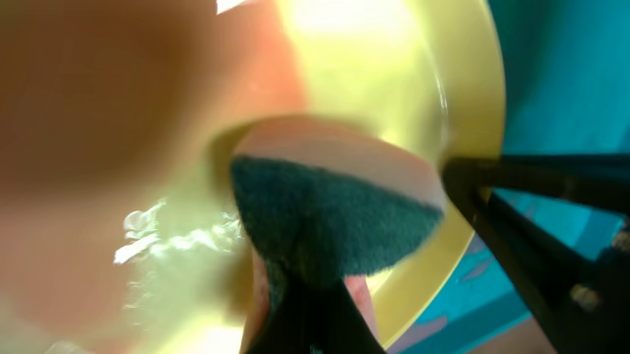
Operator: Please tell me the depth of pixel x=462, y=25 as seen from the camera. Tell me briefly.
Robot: Somewhere near 4.5 inches.
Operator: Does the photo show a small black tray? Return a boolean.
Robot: False
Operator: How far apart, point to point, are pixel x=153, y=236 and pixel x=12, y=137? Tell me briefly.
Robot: Around 1.8 inches.
